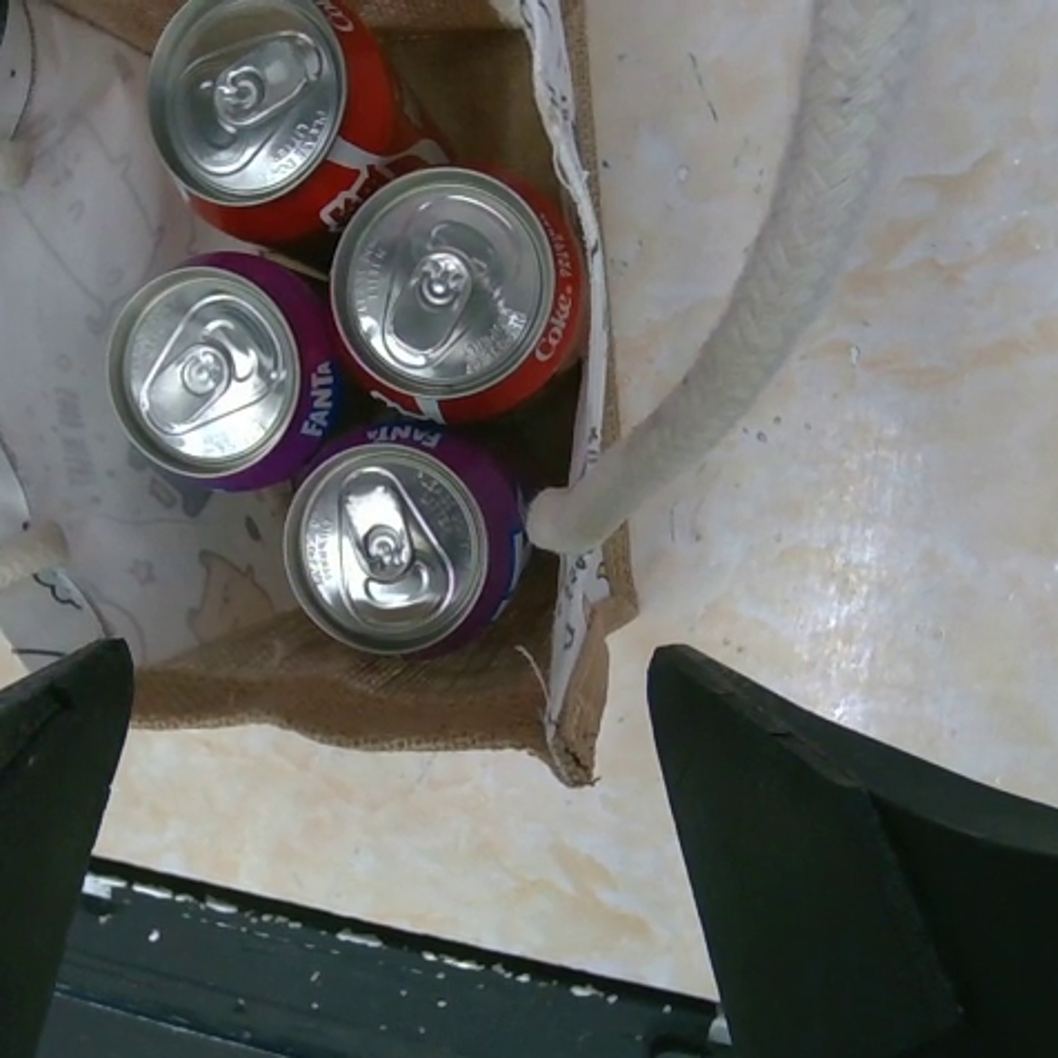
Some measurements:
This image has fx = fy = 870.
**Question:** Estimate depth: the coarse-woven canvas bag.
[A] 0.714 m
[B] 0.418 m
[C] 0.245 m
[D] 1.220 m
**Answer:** C

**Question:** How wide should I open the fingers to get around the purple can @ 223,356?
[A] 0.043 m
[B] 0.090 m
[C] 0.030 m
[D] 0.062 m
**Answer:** D

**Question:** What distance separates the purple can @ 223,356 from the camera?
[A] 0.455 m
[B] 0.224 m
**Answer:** B

